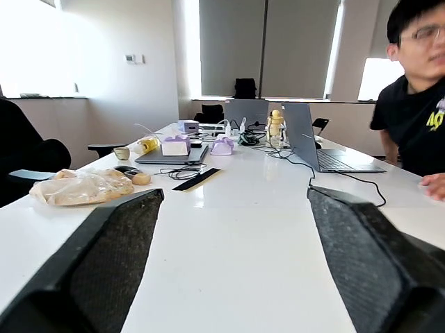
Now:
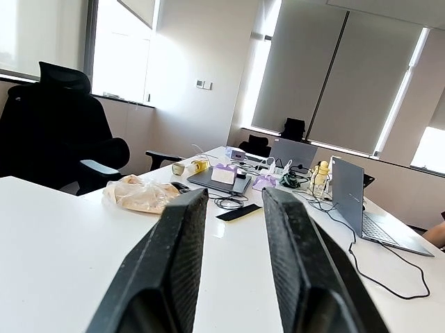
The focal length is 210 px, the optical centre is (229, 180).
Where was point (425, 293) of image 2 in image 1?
[382, 202]
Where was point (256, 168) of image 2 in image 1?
[213, 135]
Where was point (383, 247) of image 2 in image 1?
[340, 174]
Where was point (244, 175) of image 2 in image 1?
[199, 144]
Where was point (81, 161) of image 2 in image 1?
[10, 174]
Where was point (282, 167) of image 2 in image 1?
[238, 128]
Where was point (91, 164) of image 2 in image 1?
[23, 173]
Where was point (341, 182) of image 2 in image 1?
[293, 126]
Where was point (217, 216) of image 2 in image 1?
[174, 188]
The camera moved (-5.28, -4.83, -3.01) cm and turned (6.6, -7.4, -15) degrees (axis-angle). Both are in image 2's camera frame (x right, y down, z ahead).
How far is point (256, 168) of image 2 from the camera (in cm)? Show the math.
Same point in image 1: (213, 135)
Lens distortion: small
With the camera's turn undone = (213, 135) rotated by (-6.6, 7.4, 15) degrees = (249, 160)
Disparity in y = 160 - 168 = -8 px, too small to triangulate
Depth by eye ≈ 138.2 cm
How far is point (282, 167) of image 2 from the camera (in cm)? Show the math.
Same point in image 1: (238, 128)
Lens distortion: small
With the camera's turn undone = (238, 128) rotated by (-6.6, 7.4, 15) degrees = (275, 160)
Disparity in x = 275 - 282 = -7 px, too small to triangulate
Depth by eye ≈ 133.4 cm
